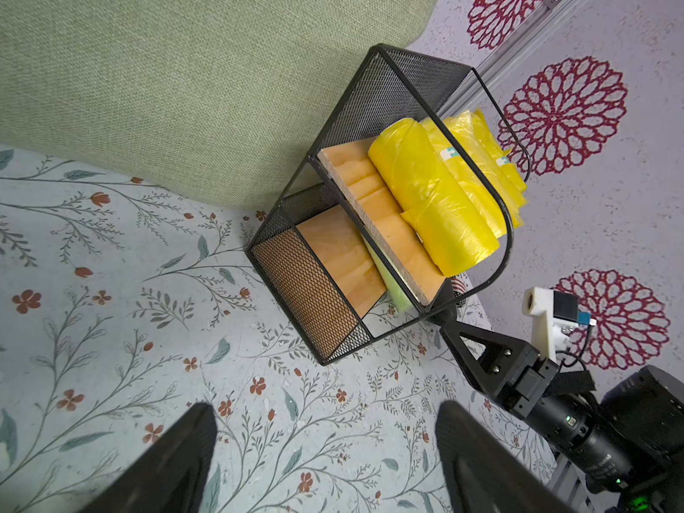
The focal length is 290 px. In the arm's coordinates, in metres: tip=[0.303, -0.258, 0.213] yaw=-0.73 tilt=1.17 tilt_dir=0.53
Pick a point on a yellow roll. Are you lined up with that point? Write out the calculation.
Yellow roll: pixel (440, 212)
Spot straight below the gripper: (189, 445)
Gap right in the picture ≈ 0.114 m
Gap up in the picture ≈ 0.147 m
Picture right, in the arm's axes = (cos(yaw), sin(yaw)) = (cos(-0.73), sin(-0.73)) = (0.745, -0.667)
Picture up, in the arm's axes = (-sin(yaw), cos(yaw)) = (0.667, 0.745)
Move = gap right · picture right + gap up · picture up = 0.114 · (0.745, -0.667) + 0.147 · (0.667, 0.745) = (0.183, 0.033) m
Goal = tip + move = (0.303, -0.258) + (0.183, 0.033) = (0.486, -0.225) m
Distance to move = √(0.183² + 0.033²) = 0.186 m
Lined up (within 0.02 m)? 0.186 ≥ 0.02, so no
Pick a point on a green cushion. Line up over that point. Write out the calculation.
Green cushion: pixel (189, 95)
Spot straight below the gripper: (189, 445)
Gap right in the picture ≈ -0.082 m
Gap up in the picture ≈ 0.200 m
Picture right, in the arm's axes = (cos(yaw), sin(yaw)) = (cos(-0.73), sin(-0.73)) = (0.745, -0.667)
Picture up, in the arm's axes = (-sin(yaw), cos(yaw)) = (0.667, 0.745)
Move = gap right · picture right + gap up · picture up = -0.082 · (0.745, -0.667) + 0.200 · (0.667, 0.745) = (0.072, 0.204) m
Goal = tip + move = (0.303, -0.258) + (0.072, 0.204) = (0.375, -0.054) m
Distance to move = √(0.072² + 0.204²) = 0.216 m
Lined up before moving (within 0.02 m)? 0.216 ≥ 0.02, so no
